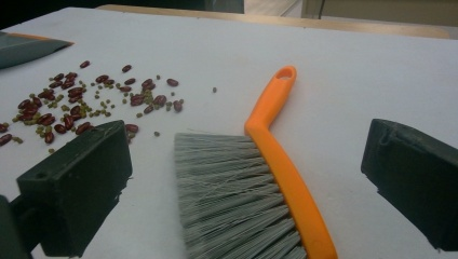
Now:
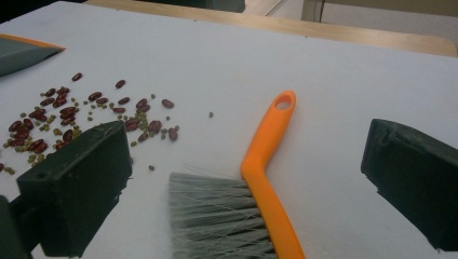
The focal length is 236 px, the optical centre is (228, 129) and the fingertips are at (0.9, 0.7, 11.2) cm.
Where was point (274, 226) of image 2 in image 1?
[281, 170]
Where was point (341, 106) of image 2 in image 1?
[340, 79]
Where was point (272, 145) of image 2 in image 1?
[275, 108]
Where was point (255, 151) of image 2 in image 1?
[259, 113]
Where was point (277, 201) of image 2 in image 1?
[282, 150]
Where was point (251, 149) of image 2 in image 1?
[254, 112]
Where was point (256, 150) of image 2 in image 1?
[260, 112]
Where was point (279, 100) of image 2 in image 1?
[280, 73]
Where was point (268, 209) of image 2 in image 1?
[274, 158]
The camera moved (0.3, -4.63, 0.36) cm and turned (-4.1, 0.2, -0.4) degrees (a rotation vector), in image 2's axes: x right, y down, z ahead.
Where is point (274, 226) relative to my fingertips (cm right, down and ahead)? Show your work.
In image 1: (281, 170)
Lens distortion: small
Without the rotation = (281, 170) rotated by (4.1, -0.2, 0.4) degrees = (279, 153)
Disparity in y = 153 - 226 = -73 px
Pixels from centre = 153 - 129 = 24 px
Depth = (focal length × move down - pixels from centre × move ahead) / disparity = (236 × (-4.63) - 24 × 0.36) / (-73) = (-1092.68 - 8.64) / (-73) = -1101.32 / (-73) = 15.1 cm
Right of the camera = (x - centre x) × depth / focal length = (274 - 228) × 15.1 / 236 = 2.9 cm
Down from the camera = (y - centre y) × depth / focal length = (226 - 129) × 15.1 / 236 = 6.2 cm
From the fingertips = (right, down, depth) - fingertips = (2.9, 6.2, 15.1) - (0.9, 0.7, 11.2) = (2.0, 5.5, 3.9) cm
Is that point where the fingertips would close? no
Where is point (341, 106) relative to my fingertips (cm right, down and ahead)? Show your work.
In image 1: (340, 79)
Lens distortion: small
Without the rotation = (340, 79) rotated by (4.1, -0.2, 0.4) degrees = (341, 62)
Disparity in y = 62 - 106 = -44 px
Pixels from centre = 62 - 129 = -67 px
Depth = (focal length × move down - pixels from centre × move ahead) / disparity = (236 × (-4.63) - (-67) × 0.36) / (-44) = (-1092.68 - (-24.12)) / (-44) = -1068.56 / (-44) = 24.3 cm
Right of the camera ≈ 11.8 cm
Down from the camera ≈ -2.4 cm
From the fingertips = (right, down, depth) - fingertips = (11.8, -2.4, 24.3) - (0.9, 0.7, 11.2) = (10.9, -3.1, 13.1) cm
Is that point where the fingertips would close? no
